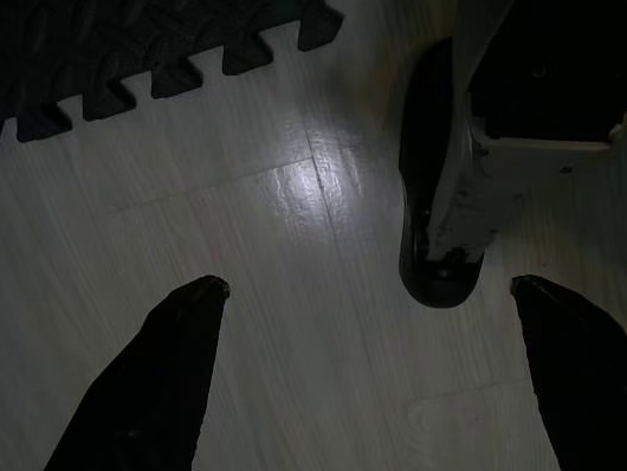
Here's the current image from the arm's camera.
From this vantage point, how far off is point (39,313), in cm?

50.2 cm

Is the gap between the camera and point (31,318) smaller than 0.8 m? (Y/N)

Y

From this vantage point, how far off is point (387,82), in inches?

15.3 in

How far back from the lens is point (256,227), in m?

0.448 m

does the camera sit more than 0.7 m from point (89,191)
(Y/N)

N

